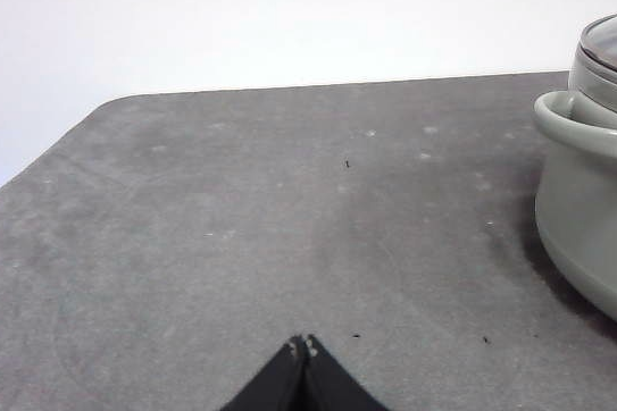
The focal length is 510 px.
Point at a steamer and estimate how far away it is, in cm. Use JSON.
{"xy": [603, 191], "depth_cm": 25.9}
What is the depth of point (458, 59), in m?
0.741
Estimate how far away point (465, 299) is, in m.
0.330
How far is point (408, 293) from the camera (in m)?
0.339
